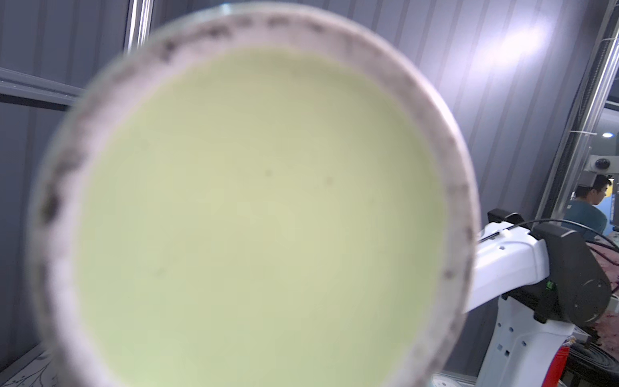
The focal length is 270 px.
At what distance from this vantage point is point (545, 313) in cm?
32.4

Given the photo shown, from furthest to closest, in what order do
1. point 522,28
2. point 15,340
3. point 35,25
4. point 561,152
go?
point 561,152 → point 522,28 → point 15,340 → point 35,25

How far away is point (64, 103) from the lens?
440 millimetres

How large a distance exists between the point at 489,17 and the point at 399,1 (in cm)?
20.4

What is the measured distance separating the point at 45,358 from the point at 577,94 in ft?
3.970

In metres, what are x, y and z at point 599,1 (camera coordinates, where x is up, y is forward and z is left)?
(0.396, 0.602, -0.634)

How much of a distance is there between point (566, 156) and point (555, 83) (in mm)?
158

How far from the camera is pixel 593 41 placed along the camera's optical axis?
61.6 centimetres

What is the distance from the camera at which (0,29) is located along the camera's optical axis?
1.129 ft

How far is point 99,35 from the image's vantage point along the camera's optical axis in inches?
19.72

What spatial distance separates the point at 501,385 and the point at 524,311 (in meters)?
0.100

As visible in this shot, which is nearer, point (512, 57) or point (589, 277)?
point (589, 277)

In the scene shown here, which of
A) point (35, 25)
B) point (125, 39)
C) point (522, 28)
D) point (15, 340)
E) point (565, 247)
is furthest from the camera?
point (522, 28)

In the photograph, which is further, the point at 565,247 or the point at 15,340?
the point at 15,340

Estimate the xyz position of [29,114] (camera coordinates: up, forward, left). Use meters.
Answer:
(0.118, 0.408, 0.444)

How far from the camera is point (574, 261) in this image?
0.984 feet

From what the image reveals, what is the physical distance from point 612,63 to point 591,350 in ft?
4.325

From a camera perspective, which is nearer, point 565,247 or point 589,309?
point 565,247

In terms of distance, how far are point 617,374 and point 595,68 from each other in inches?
50.71

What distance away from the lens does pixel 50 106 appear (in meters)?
0.438

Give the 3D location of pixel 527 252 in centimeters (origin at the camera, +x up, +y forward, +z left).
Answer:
(-6.0, 30.5, -23.7)

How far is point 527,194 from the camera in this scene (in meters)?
0.669

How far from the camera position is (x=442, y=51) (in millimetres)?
605
